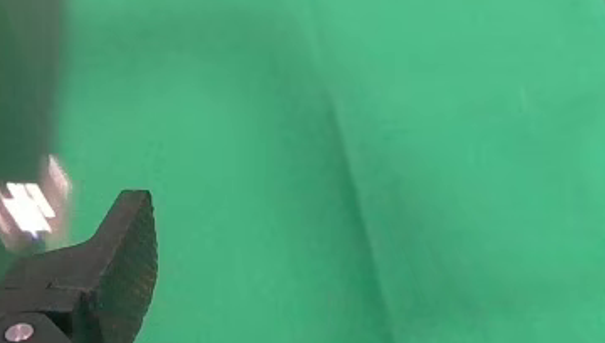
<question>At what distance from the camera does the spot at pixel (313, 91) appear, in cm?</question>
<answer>73.0 cm.</answer>
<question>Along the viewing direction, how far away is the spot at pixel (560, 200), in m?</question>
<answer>0.624 m.</answer>
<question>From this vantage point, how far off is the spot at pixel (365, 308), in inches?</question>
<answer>22.6 in.</answer>
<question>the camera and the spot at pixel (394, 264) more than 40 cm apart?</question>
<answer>Yes.</answer>
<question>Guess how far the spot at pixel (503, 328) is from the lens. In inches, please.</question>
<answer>21.7 in.</answer>
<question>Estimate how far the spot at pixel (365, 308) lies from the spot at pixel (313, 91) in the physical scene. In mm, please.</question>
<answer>247 mm.</answer>
